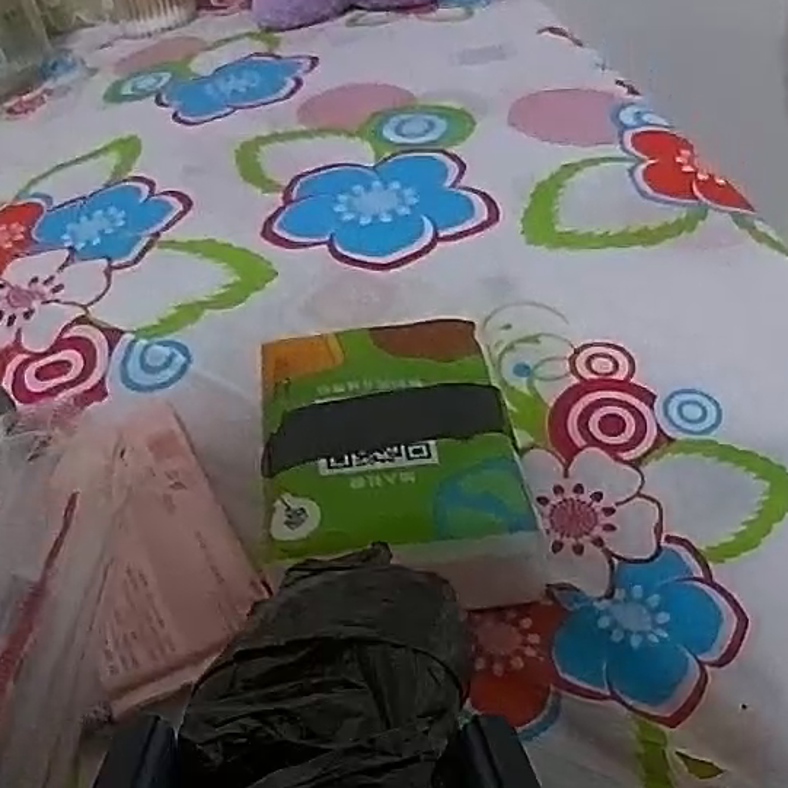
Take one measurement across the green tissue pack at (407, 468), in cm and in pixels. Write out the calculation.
Real size ≈ 5.0 cm
Endpoints: (265, 484), (515, 457)
Apparent size = √((515 - 265)² + (484 - 457)²) = 251 px
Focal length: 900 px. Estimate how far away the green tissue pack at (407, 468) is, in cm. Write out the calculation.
Distance = focal length × real size / apparent size = 900 × 5.0 / 251 = 17.9 cm
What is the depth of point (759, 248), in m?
0.245
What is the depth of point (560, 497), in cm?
19.5
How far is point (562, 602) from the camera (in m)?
0.176
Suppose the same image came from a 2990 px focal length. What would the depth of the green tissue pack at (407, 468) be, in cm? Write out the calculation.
Distance = focal length × real size / apparent size = 2990 × 5.0 / 251 = 59.6 cm
